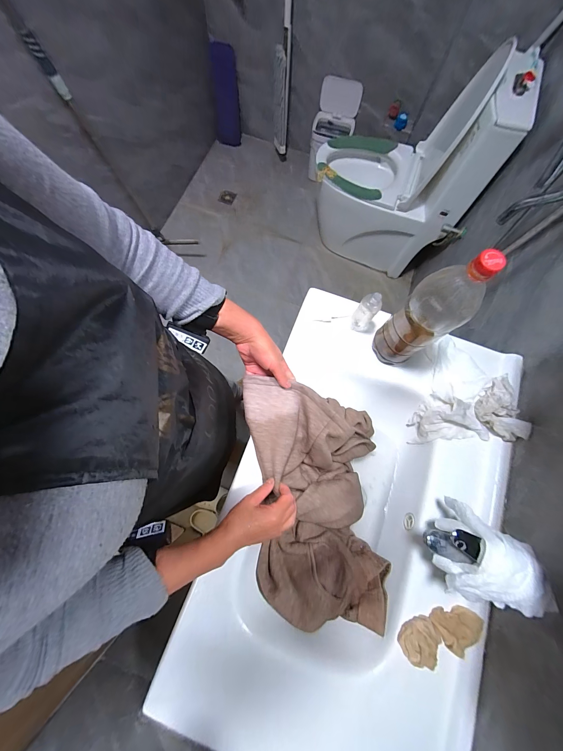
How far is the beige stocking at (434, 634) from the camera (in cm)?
44.0
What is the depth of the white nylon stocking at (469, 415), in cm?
55.0
